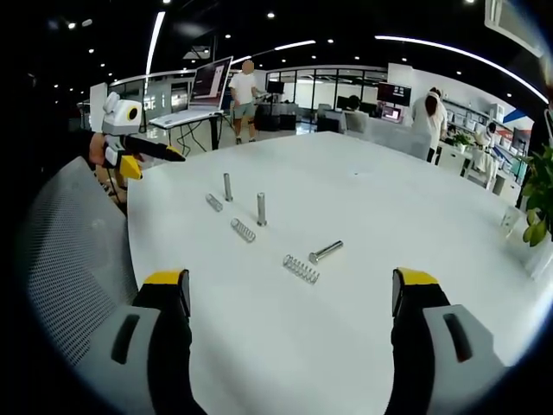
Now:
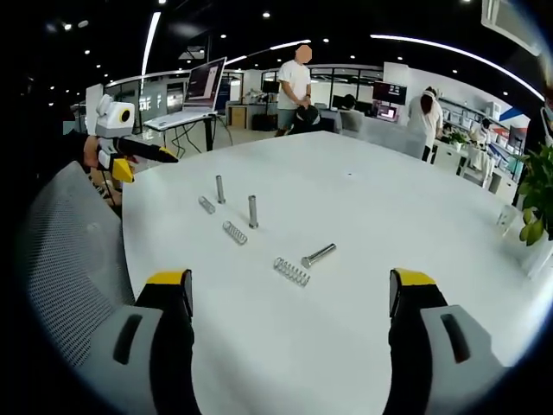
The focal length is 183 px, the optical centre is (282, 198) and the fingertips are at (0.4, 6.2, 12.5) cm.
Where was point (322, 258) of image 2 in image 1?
[329, 255]
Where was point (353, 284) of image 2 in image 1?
[360, 281]
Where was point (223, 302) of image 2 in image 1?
[230, 299]
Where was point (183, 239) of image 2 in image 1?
[189, 237]
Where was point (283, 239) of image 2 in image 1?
[290, 237]
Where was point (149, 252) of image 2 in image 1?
[154, 249]
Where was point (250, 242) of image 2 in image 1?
[258, 240]
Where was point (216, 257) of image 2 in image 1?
[223, 254]
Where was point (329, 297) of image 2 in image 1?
[337, 294]
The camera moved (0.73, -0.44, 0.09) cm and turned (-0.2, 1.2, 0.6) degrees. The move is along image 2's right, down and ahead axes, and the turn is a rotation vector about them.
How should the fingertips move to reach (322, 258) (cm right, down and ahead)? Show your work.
Match in image 1: (329, 255)
Lens distortion: small
With the camera's turn undone = (329, 255) rotated by (0.2, -1.2, -0.6) degrees = (325, 254)
Parallax in y = 254 - 258 = -4 px, too small to triangulate
Estimated depth ~ 26.4 cm
Right of the camera ~ 6.1 cm
Down from the camera ~ 9.3 cm
Offset = (right, down, depth) - fingertips = (6.1, 9.3, 26.4) - (0.4, 6.2, 12.5) = (5.7, 3.1, 13.9) cm
Is that point where the fingertips would close? no
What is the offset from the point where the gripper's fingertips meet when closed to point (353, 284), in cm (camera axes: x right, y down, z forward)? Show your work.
Match in image 1: (360, 281)
Lens distortion: too large to triangulate
Estimated depth ~ 22.0 cm
Right of the camera ~ 9.9 cm
Down from the camera ~ 11.9 cm
Offset = (right, down, depth) - fingertips = (9.9, 11.9, 22.0) - (0.4, 6.2, 12.5) = (9.5, 5.7, 9.5) cm
Is that point where the fingertips would close? no
